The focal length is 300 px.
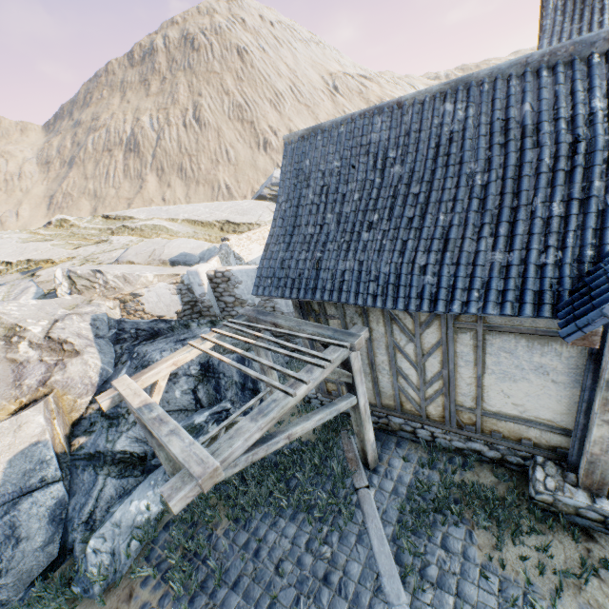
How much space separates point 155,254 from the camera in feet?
48.5

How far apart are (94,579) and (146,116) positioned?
77.0 m

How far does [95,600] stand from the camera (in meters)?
4.92

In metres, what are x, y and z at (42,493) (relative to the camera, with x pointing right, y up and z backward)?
(-5.45, -3.93, -6.33)

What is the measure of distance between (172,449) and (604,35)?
7.75 metres

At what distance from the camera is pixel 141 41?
75.8m

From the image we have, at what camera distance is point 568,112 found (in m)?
4.24

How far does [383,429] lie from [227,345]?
4019mm

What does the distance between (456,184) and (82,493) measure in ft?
31.1

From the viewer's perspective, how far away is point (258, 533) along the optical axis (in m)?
5.49

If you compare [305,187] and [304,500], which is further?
[305,187]

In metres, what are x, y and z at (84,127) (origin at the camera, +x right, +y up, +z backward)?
(-49.42, 39.81, -68.31)

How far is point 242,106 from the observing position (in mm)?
59469

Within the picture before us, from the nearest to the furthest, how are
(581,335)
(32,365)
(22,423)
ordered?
(581,335) → (22,423) → (32,365)

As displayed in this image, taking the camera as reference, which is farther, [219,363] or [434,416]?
[219,363]

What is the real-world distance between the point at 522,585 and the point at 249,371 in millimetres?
4742

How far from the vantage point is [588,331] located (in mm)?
3139

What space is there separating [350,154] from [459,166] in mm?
2139

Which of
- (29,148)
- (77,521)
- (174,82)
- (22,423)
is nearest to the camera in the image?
(77,521)

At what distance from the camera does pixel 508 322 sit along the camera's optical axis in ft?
14.9

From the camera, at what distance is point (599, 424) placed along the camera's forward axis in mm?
4078

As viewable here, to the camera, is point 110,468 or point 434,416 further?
point 110,468

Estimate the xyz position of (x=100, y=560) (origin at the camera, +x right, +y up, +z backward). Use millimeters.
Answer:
(-3642, -4576, -5434)
